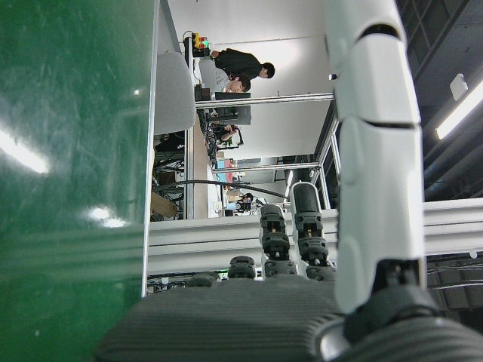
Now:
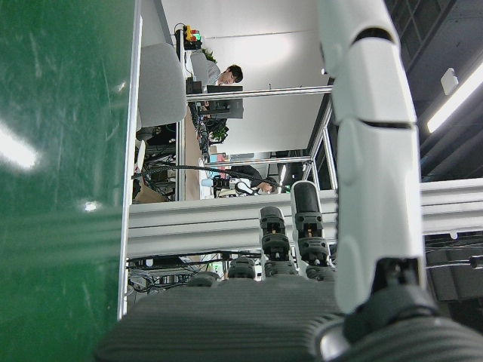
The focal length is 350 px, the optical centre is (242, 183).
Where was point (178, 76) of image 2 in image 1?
[187, 83]
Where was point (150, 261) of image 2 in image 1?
[166, 279]
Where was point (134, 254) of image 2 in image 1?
[148, 272]
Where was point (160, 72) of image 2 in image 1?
[169, 80]
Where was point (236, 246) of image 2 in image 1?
hidden
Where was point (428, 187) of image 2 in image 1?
[445, 205]
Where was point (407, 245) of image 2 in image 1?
on the gripper
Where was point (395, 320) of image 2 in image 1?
on the gripper
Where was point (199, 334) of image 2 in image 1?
on the gripper
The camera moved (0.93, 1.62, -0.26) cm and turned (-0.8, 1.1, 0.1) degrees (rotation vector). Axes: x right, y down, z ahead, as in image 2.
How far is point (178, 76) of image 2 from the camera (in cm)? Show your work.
Match in image 1: (187, 83)
Lens distortion: small
Corrected for the turn = (187, 83) rotated by (0.8, -1.1, -0.1) degrees = (180, 77)
Shift in x = 180 − 178 = 2 px, too small to triangulate
Estimated depth ≈ 170.2 cm
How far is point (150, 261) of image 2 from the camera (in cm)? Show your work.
Match in image 1: (166, 279)
Lens distortion: small
Corrected for the turn = (166, 279) rotated by (0.8, -1.1, -0.1) degrees = (159, 274)
Shift in y = 274 − 261 = 13 px
Pixels from centre = 274 − 183 = 91 px
Depth = (focal length × move down − pixels from centre × move ahead) ÷ shift = (350 × 1.62 − 91 × (-0.26)) ÷ 13 = (567 − (-23.66)) ÷ 13 = 590.66 ÷ 13 = 45.4 cm
